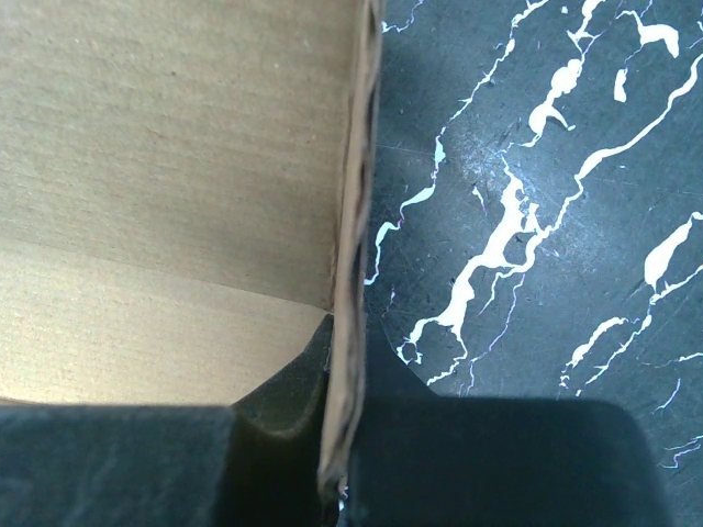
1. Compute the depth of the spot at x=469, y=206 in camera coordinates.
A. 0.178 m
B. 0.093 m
A
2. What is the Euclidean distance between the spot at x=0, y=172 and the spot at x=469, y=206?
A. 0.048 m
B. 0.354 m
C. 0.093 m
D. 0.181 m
D
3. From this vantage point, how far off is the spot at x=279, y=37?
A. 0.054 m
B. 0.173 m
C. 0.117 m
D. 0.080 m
B
